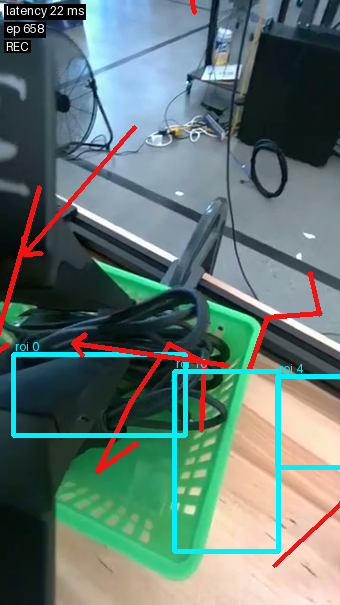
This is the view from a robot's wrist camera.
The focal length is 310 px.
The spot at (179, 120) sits 2.20 m from the camera.
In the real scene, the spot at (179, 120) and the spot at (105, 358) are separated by 2.50 m, point to point.
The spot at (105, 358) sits 0.10 m from the camera.
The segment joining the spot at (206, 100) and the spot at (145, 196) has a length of 1.24 m.
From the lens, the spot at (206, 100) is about 2.32 m away.
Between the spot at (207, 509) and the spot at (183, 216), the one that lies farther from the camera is the spot at (183, 216).
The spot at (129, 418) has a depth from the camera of 0.14 m.
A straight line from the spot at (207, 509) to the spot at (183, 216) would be 1.58 m long.
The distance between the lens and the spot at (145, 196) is 1.67 m.
